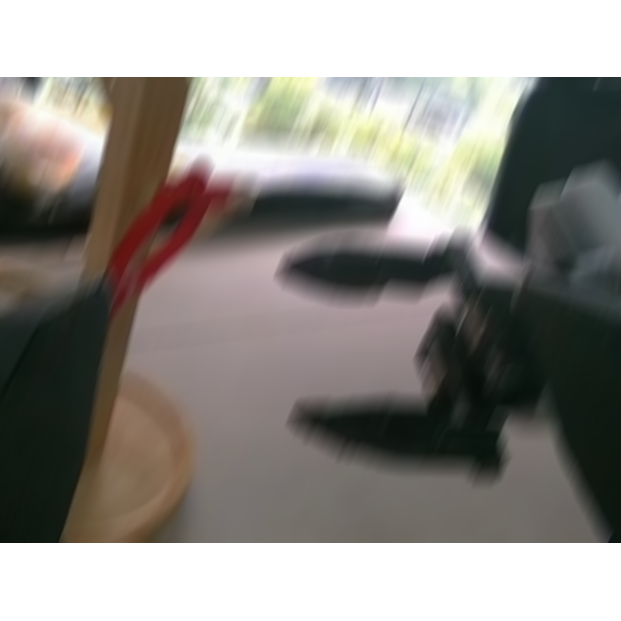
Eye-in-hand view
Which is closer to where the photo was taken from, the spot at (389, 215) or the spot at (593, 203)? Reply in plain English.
That's the spot at (593, 203).

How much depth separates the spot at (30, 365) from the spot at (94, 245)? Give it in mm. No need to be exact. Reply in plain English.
Around 159 millimeters, I think.

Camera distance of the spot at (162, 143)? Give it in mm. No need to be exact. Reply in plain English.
I'd estimate 205 millimeters.

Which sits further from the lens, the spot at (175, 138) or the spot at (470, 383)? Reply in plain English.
The spot at (470, 383) is deeper.

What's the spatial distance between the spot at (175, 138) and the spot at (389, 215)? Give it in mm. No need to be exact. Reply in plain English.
Roughly 571 millimeters.

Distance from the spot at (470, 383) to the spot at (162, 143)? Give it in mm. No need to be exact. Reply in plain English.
Around 160 millimeters, point to point.

